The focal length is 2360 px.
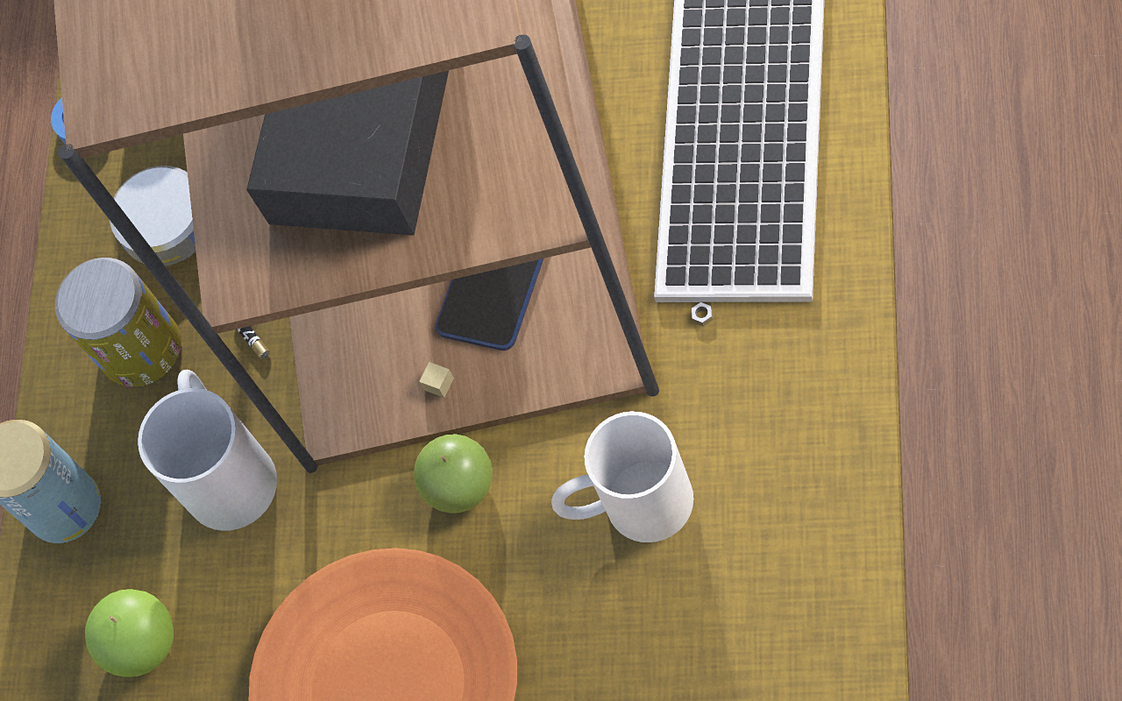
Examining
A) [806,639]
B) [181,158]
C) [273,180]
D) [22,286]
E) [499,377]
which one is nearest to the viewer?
[273,180]

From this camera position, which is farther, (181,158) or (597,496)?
(181,158)

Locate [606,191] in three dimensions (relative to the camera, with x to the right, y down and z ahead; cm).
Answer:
(3.8, -13.5, 200.1)

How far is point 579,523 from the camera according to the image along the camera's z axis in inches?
74.74

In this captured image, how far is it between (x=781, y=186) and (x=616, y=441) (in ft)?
0.910

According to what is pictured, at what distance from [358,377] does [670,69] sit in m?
0.378

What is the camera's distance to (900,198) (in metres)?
3.004

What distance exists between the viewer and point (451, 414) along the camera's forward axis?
1944 mm

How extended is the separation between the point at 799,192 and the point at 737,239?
0.216 ft

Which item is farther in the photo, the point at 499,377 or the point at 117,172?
the point at 117,172

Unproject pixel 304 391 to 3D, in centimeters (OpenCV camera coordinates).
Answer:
(-21.5, 3.4, 197.7)

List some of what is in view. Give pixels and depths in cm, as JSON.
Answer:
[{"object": "mug", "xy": [195, 446], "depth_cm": 196.2}, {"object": "nut", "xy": [699, 308], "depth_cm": 194.9}]

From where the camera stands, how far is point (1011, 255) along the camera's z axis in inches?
115.98

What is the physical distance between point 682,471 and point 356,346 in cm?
32.4

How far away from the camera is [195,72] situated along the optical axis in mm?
1468

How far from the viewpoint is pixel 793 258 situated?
6.362 ft

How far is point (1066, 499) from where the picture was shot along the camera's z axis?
2.807 metres

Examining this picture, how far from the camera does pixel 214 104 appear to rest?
145.6 cm
